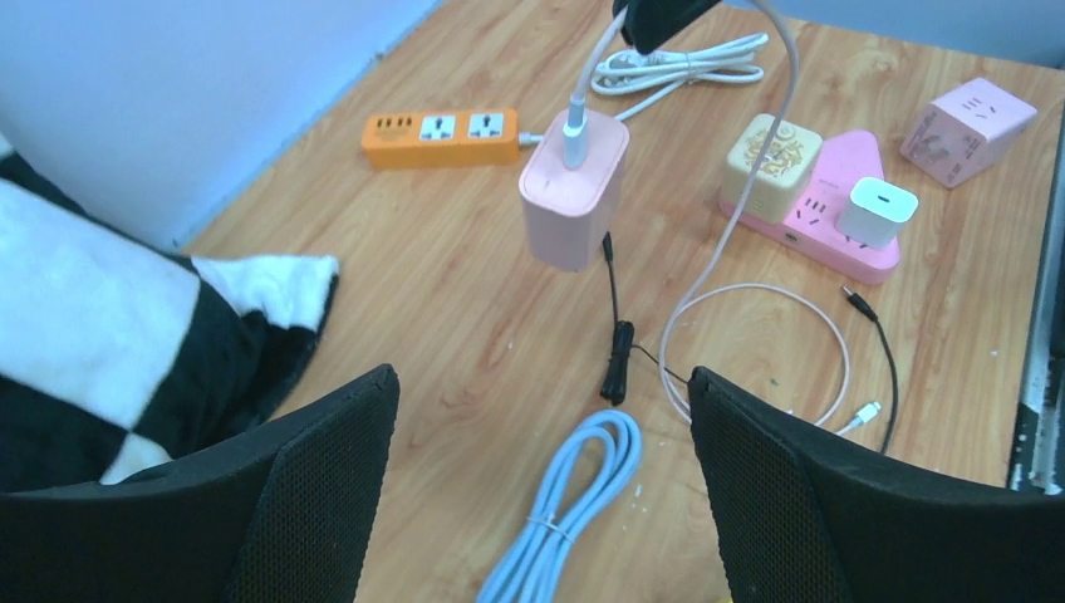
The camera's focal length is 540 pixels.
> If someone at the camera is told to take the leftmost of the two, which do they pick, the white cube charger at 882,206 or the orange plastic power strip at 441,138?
The orange plastic power strip
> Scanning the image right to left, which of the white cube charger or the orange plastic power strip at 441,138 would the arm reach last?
The orange plastic power strip
